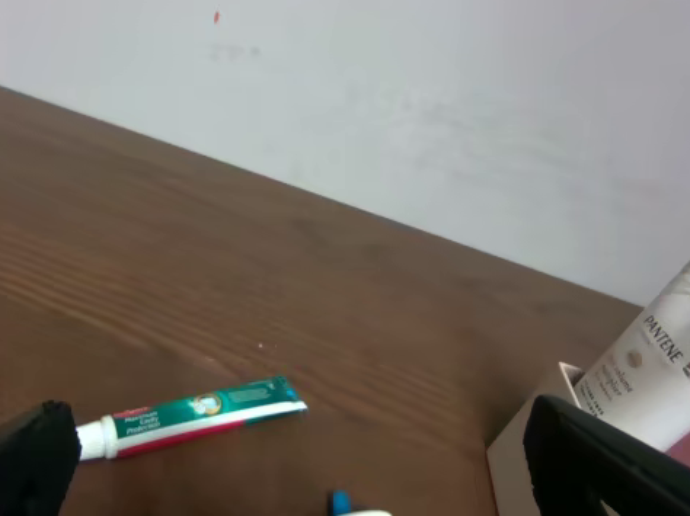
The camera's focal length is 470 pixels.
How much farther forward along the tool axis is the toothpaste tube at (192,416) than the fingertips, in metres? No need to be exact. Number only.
0.13
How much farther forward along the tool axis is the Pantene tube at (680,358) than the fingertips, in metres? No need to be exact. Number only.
0.10
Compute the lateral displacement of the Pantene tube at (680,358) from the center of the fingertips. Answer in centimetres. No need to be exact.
18 to the right
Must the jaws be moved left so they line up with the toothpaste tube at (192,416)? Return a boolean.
true
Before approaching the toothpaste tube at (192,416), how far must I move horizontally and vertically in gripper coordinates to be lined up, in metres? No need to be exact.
0.05 to the left; 0.13 down
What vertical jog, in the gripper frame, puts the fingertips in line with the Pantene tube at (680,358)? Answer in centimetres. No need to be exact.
7 down
